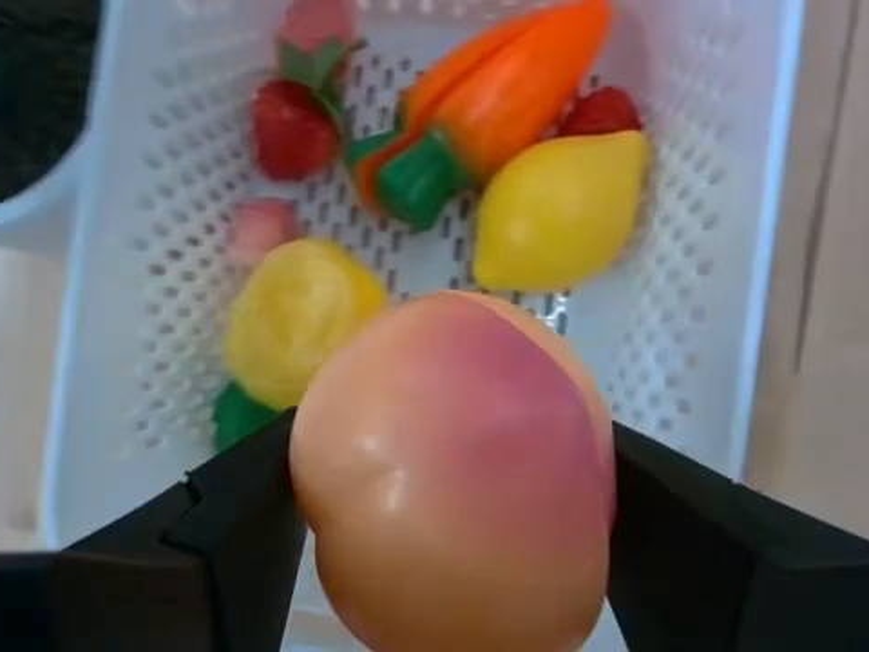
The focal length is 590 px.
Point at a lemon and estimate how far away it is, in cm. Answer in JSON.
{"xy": [310, 297], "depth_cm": 17.7}
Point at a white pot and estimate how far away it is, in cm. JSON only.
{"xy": [24, 223], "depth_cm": 16.6}
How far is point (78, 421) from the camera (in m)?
0.161
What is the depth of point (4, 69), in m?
0.166
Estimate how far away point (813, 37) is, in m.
0.214
